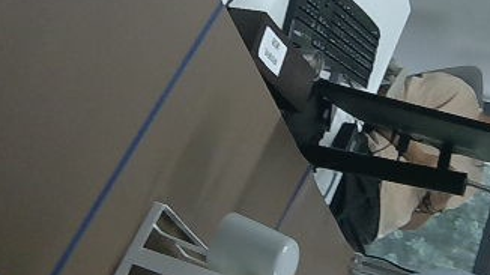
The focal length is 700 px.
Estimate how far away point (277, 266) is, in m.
0.76
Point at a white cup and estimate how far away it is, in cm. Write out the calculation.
Position in the image: (254, 253)
Edge pixels: (214, 236), (295, 272)
Size in the image = √((295 - 214)² + (272 - 236)²) = 89 px
Physical size ≈ 10.0 cm
Distance = focal length × physical size / size in the image = 700 × 10.0 / 89 = 78.7 cm
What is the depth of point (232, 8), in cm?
104.9
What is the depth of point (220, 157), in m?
0.91
